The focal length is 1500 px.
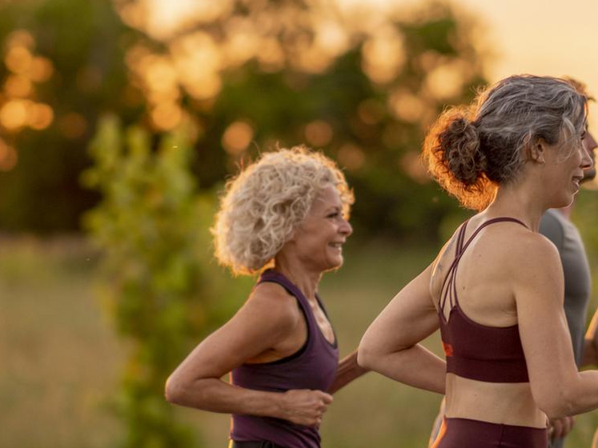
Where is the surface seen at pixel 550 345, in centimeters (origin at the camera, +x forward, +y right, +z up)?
(330, 55, -27)

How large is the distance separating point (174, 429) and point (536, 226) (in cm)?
1056

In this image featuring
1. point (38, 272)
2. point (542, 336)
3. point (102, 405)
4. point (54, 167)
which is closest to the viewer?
point (542, 336)

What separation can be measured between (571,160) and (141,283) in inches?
422

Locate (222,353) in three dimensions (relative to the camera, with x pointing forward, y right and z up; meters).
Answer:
(4.04, -0.21, -0.35)

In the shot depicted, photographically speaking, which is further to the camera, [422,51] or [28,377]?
[422,51]

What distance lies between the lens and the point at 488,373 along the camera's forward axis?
345cm

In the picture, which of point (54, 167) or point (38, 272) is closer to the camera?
point (38, 272)

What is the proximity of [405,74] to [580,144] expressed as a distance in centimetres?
5101

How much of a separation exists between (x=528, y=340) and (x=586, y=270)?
4.87 feet

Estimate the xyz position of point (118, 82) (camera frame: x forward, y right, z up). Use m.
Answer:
(49.70, -5.96, 4.63)

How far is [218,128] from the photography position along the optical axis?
167 feet

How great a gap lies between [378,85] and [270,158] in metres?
49.6

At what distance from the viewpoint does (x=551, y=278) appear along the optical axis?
11.1ft

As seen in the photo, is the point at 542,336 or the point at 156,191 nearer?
the point at 542,336

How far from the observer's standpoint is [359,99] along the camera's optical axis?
53.2 meters

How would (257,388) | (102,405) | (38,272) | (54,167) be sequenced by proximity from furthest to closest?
(54,167) → (38,272) → (102,405) → (257,388)

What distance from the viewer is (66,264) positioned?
3218 cm

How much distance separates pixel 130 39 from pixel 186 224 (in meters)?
37.5

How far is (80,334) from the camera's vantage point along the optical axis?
1889cm

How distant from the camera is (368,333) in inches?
158

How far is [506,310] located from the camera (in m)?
3.43

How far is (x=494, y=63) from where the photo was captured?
5745 cm
